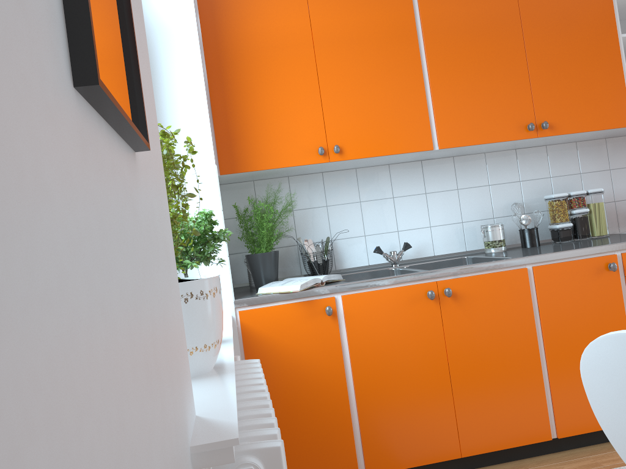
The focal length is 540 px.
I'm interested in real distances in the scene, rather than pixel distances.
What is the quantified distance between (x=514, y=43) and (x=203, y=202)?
5.77 ft

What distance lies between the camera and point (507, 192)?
3.05 m

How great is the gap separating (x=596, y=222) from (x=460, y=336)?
3.91 feet

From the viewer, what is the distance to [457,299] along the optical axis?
2290 millimetres

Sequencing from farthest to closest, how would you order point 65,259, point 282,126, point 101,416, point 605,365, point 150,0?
1. point 282,126
2. point 150,0
3. point 605,365
4. point 101,416
5. point 65,259

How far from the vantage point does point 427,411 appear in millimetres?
2256

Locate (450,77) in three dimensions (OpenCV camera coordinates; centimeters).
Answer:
(75, -74, 266)

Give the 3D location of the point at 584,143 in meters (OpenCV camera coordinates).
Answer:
(1.66, -0.49, 3.12)

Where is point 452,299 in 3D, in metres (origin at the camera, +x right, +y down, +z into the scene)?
(0.66, 0.30, 2.29)

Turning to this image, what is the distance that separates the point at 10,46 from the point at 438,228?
2.89 m

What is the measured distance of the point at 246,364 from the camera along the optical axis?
1.57m

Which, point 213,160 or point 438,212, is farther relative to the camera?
point 438,212

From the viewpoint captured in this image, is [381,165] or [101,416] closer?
[101,416]

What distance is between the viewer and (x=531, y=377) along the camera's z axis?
232 cm

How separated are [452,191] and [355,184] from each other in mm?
549

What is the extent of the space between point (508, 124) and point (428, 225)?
0.66m

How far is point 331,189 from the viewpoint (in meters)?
2.93

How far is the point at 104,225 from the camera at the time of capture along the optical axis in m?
0.40

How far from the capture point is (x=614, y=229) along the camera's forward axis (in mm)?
3126

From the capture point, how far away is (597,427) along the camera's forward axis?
2.35 meters

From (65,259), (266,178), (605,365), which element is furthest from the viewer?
(266,178)

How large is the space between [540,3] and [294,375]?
2193 mm

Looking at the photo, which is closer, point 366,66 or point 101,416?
point 101,416
